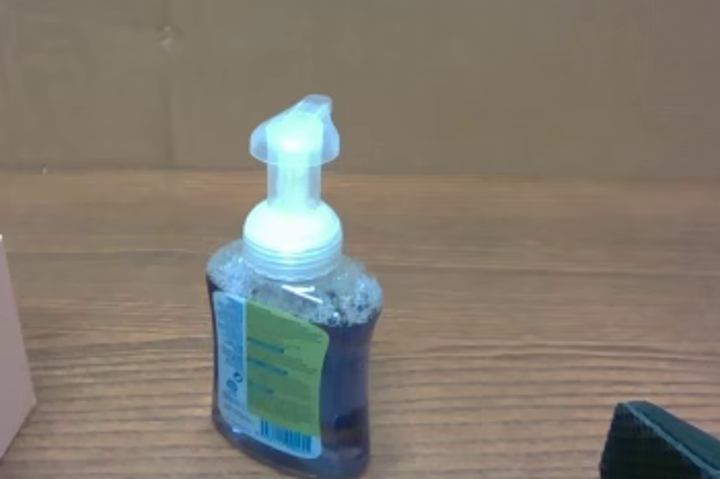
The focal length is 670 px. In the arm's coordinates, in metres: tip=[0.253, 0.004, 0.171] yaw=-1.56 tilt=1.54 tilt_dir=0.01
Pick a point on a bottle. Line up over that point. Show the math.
Bottle: pixel (295, 295)
Spot straight below the gripper: below the picture
Gap right in the picture ≈ 0.006 m
Gap up in the picture ≈ 0.160 m
Picture right, in the arm's axes = (cos(yaw), sin(yaw)) = (cos(-1.56), sin(-1.56)) = (0.011, -1.000)
Picture up, in the arm's axes = (-sin(yaw), cos(yaw)) = (1.000, 0.011)
Move = gap right × picture right + gap up × picture up = 0.006 × (0.011, -1.000) + 0.160 × (1.000, 0.011) = (0.160, -0.004) m
Goal = tip + move = (0.253, 0.004) + (0.160, -0.004) = (0.413, 0.000) m
Length of the move = √(0.160² + (-0.004)²) = 0.160 m
Lined up before the move (within 0.02 m)? 0.160 ≥ 0.02, so no
